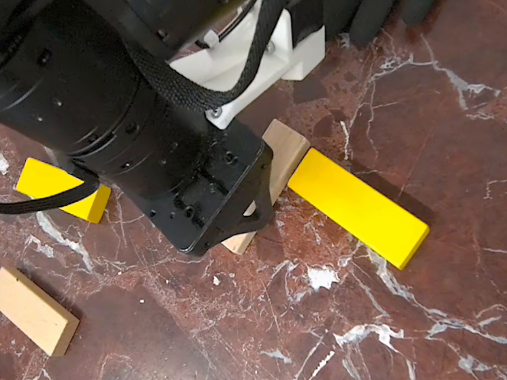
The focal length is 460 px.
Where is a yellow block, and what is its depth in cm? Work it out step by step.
Pixel: (379, 222)
Opposite edges: (298, 167), (416, 249)
Size in the image = √((416 − 298)² + (249 − 167)²) = 144 px
Physical size ≈ 9.1 cm
Distance = focal length × physical size / size in the image = 460 × 9.1 / 144 = 29.1 cm
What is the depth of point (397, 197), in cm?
30.0
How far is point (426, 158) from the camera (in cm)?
29.9
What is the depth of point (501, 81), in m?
0.29
